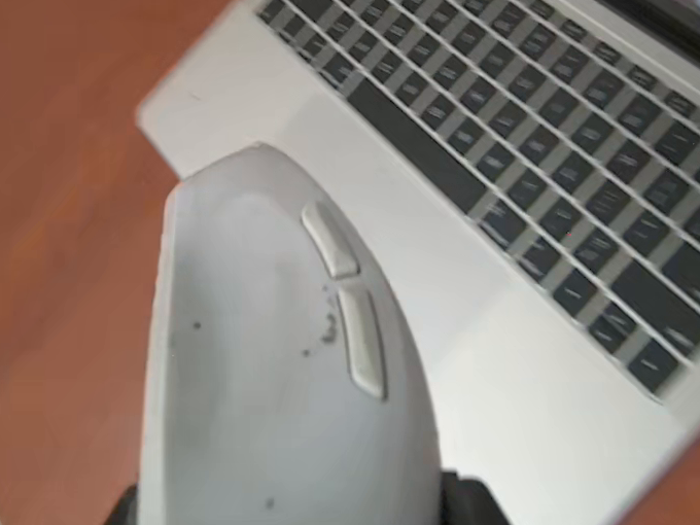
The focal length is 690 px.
How far does the spot at [489, 410] lie from the point of view of this shot? (Unit: cm) A rough figure will do. -> 32
How far off is the spot at [439, 359] from whoever took this picture? (Unit: cm) A rough figure will do. -> 33
Give the 3D distance separating the spot at [455, 124] and the spot at [439, 359]. (Unit: cm) A rough figure will do. -> 10
Find out if the spot at [501, 466] is farther than 40 cm from the camera
Yes or no? -> No.
Compute the depth of the spot at [623, 253] in camera coordinates. (Unit: cm) A rough figure will do. -> 31
Depth reading at the spot at [455, 124]? (Unit: cm) A rough figure will do. -> 34
